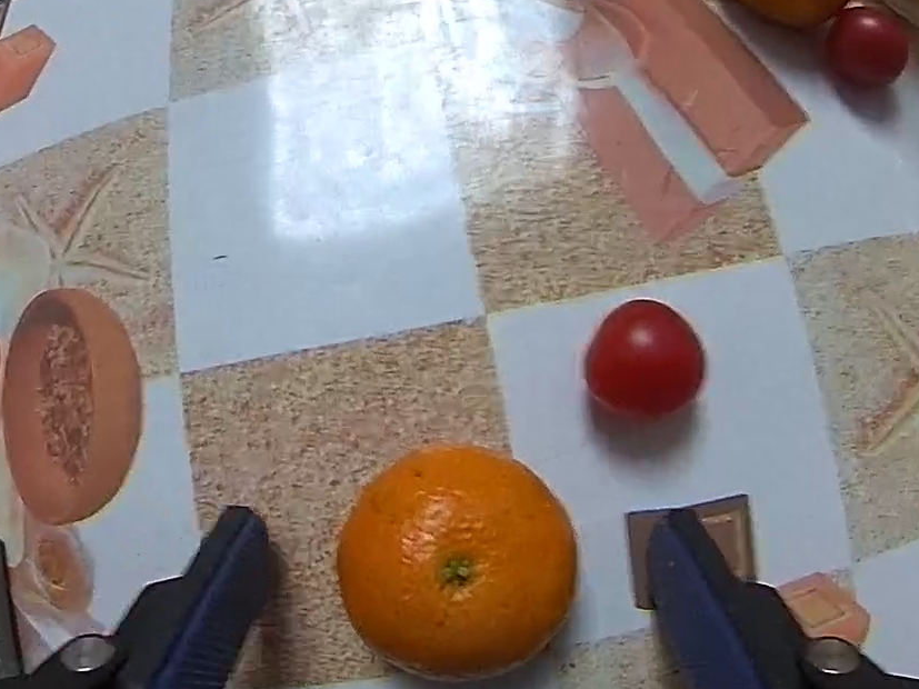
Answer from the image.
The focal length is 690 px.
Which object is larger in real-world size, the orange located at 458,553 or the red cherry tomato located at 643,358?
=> orange
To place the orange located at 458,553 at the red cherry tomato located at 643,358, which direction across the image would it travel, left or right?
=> right
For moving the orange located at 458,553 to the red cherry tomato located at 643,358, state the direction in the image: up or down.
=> up
